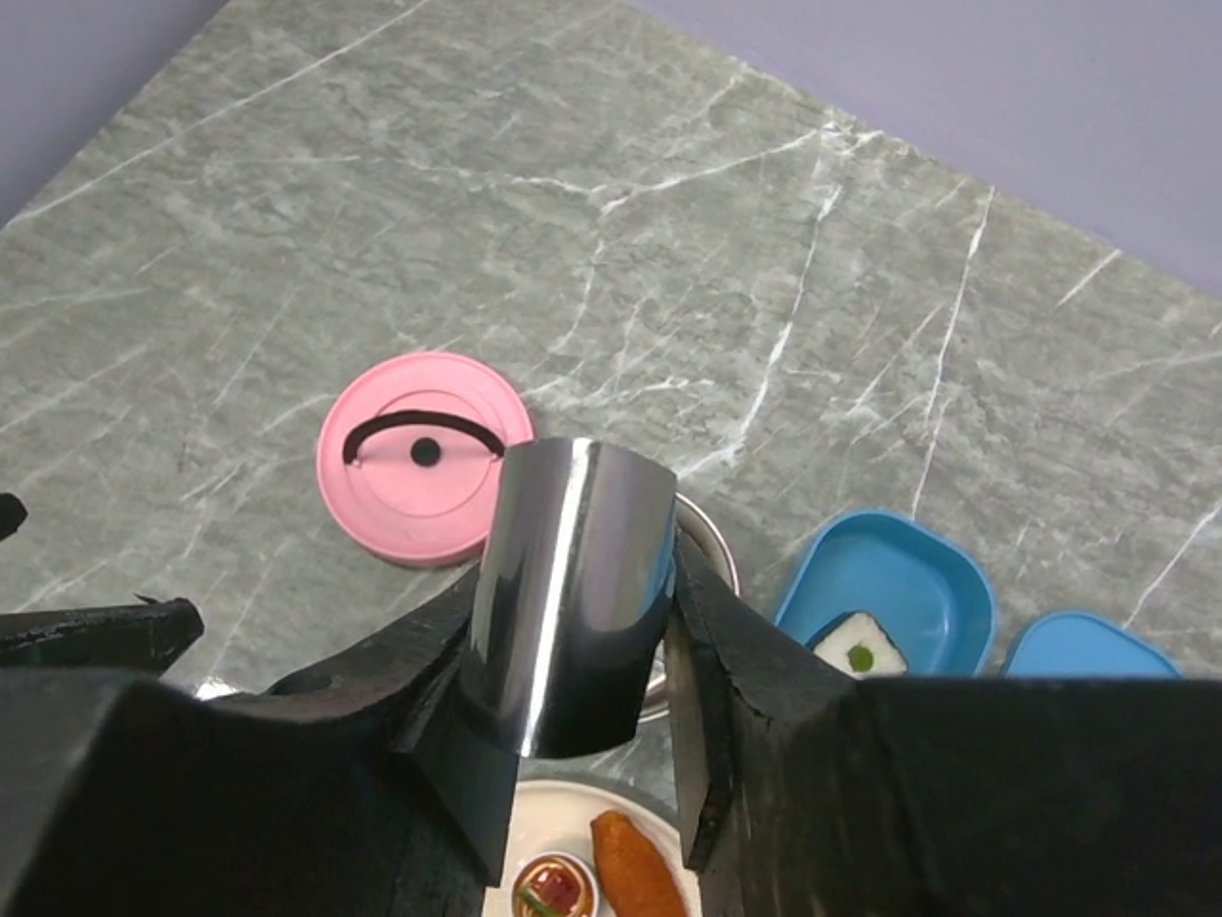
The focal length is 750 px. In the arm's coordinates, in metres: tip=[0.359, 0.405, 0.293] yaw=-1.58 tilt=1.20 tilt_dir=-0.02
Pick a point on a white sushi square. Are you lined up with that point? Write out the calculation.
White sushi square: pixel (852, 648)
Going straight down, the gripper lands at: (598, 547)
Gap right in the image ≈ 0.126 m
Gap up in the image ≈ -0.002 m
Image right, in the arm's axes = (cos(yaw), sin(yaw)) = (cos(-1.58), sin(-1.58)) = (-0.009, -1.000)
Image up, in the arm's axes = (-sin(yaw), cos(yaw)) = (1.000, -0.009)
Move = gap right × image right + gap up × image up = 0.126 × (-0.009, -1.000) + (-0.002) × (1.000, -0.009) = (-0.003, -0.126) m
Goal = tip + move = (0.359, 0.405) + (-0.003, -0.126) = (0.356, 0.279) m
Distance to move = √((-0.003)² + (-0.126)²) = 0.126 m
Lined up (within 0.02 m)? 0.126 ≥ 0.02, so no
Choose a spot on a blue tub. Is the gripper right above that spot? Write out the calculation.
Blue tub: pixel (894, 583)
Going straight down, the gripper lands at: (598, 547)
Gap right in the image ≈ 0.160 m
Gap up in the image ≈ 0.035 m, after correcting for the viewing angle (in raw pixels, the point is below the landing spot)
Image right, in the arm's axes = (cos(yaw), sin(yaw)) = (cos(-1.58), sin(-1.58)) = (-0.009, -1.000)
Image up, in the arm's axes = (-sin(yaw), cos(yaw)) = (1.000, -0.009)
Move = gap right × image right + gap up × image up = 0.160 × (-0.009, -1.000) + 0.035 × (1.000, -0.009) = (0.034, -0.160) m
Goal = tip + move = (0.359, 0.405) + (0.034, -0.160) = (0.393, 0.245) m
Distance to move = √(0.034² + (-0.160)²) = 0.164 m
Lined up (within 0.02 m)? 0.164 ≥ 0.02, so no
